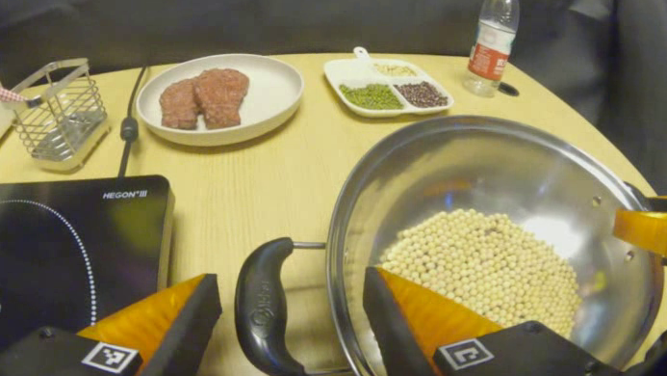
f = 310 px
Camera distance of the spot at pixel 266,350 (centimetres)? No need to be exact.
~11 centimetres.

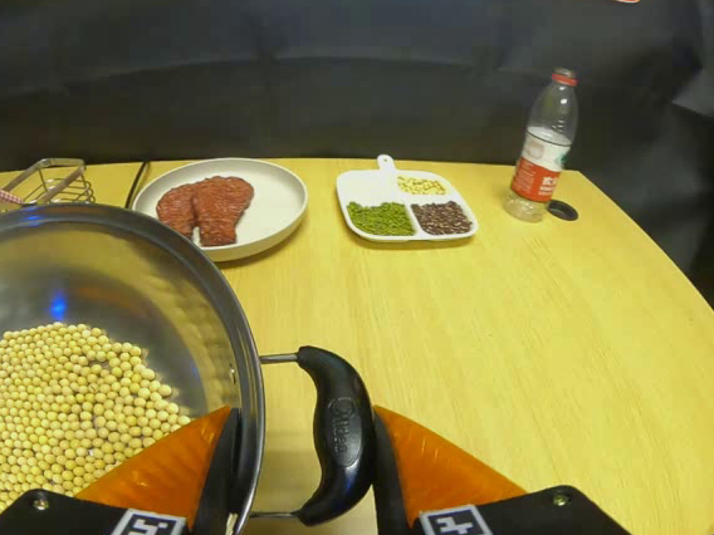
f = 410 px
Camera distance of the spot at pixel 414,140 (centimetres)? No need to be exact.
~58 centimetres.

